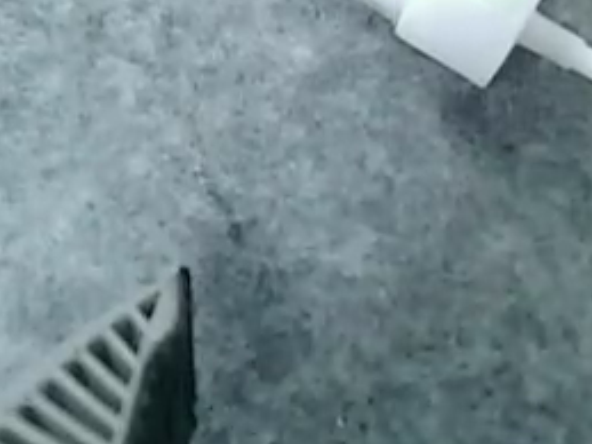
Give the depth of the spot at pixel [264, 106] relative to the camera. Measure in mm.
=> 149
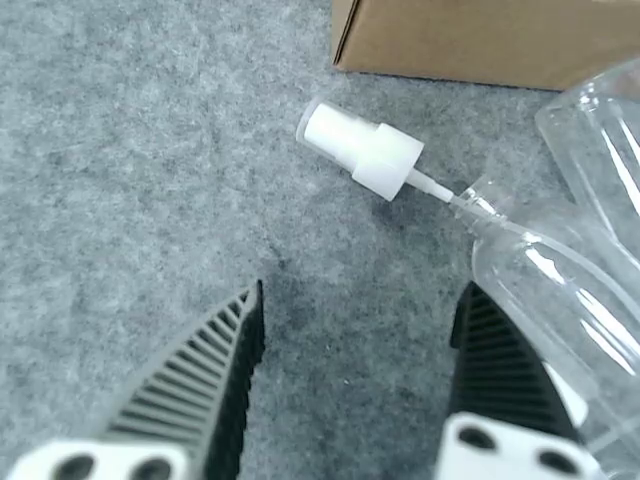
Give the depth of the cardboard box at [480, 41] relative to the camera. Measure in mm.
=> 139
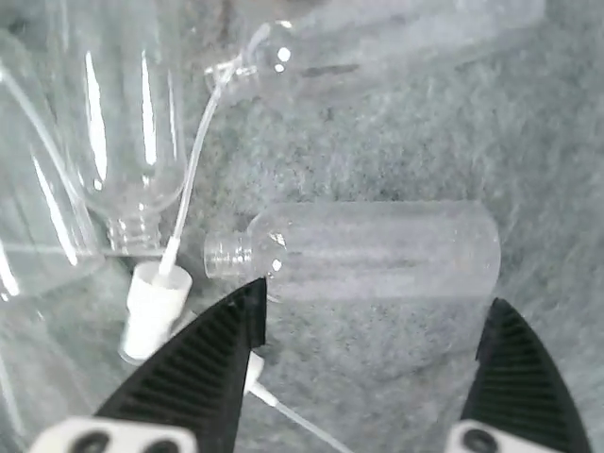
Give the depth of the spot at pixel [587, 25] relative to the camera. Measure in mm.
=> 178
